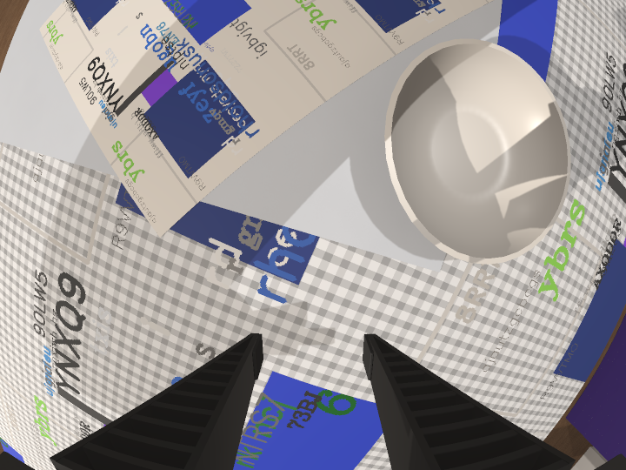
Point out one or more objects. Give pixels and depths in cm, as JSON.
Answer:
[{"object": "bowl", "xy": [477, 151], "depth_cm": 15.6}]

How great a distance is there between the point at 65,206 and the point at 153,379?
0.134 m

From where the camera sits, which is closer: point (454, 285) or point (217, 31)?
point (217, 31)

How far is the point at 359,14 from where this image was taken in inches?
5.77

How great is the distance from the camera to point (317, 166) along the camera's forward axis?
161 millimetres

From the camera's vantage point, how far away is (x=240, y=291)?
0.172 metres

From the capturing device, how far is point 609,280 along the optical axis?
177 mm

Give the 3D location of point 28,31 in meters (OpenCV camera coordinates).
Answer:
(-0.233, -0.166, 0.137)

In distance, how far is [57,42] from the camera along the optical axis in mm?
141

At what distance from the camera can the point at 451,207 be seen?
0.523 ft

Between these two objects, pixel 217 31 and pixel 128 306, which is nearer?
pixel 217 31

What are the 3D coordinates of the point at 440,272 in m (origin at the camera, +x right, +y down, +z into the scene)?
(0.075, 0.022, 0.172)

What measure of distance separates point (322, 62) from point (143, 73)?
106mm

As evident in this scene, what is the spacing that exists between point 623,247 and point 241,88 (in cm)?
32.3

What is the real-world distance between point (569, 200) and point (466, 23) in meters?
0.139

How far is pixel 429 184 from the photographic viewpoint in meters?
0.159

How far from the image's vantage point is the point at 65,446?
0.654 ft
